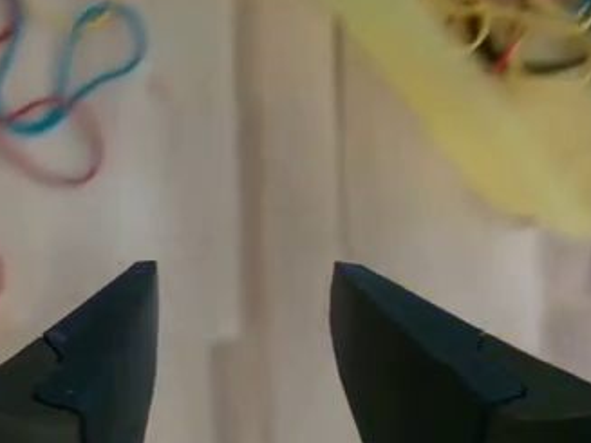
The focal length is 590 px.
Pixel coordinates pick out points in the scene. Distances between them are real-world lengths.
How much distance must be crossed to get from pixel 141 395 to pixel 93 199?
166 mm

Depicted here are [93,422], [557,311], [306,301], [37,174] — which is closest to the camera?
[93,422]

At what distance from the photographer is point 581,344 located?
0.28m

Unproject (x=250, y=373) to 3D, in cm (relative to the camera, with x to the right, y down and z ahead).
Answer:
(-2.0, 6.3, 25.1)

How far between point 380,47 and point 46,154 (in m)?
0.15

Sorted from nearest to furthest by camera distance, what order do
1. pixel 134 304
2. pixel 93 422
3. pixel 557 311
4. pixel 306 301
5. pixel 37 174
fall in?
pixel 93 422 < pixel 134 304 < pixel 37 174 < pixel 306 301 < pixel 557 311

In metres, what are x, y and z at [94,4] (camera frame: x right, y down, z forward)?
(-0.086, -0.093, 0.239)

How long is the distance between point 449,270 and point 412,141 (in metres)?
0.06

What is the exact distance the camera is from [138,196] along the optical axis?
24.2 cm

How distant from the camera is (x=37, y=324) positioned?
0.23 meters

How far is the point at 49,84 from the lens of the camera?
23.4 centimetres

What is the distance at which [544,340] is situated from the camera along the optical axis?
280 mm

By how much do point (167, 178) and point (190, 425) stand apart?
104 millimetres

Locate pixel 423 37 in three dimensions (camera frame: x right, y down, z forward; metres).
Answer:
(0.055, -0.082, 0.268)

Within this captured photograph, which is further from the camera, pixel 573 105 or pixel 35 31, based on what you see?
pixel 573 105

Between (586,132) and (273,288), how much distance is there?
0.16 metres

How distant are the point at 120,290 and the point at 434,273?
200mm

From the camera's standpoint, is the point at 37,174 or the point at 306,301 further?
the point at 306,301

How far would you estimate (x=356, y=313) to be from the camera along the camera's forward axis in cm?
9.6

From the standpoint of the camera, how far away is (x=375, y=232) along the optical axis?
26.4 cm

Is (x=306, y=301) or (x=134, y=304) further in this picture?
(x=306, y=301)

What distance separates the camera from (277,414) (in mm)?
253

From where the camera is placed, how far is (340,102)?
10.31 inches
